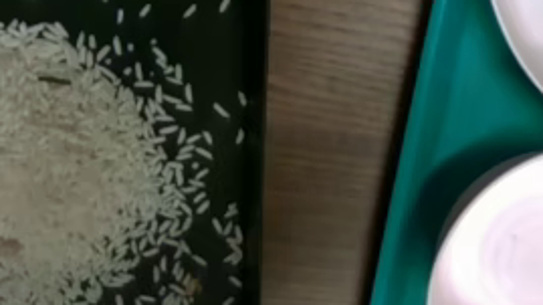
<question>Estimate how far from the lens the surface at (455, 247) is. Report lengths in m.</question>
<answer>0.266 m</answer>
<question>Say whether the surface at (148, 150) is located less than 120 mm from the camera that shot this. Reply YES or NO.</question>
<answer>NO</answer>
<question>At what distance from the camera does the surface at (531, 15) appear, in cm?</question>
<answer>24.3 cm</answer>
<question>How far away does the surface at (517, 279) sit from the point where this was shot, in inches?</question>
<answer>10.7 in</answer>
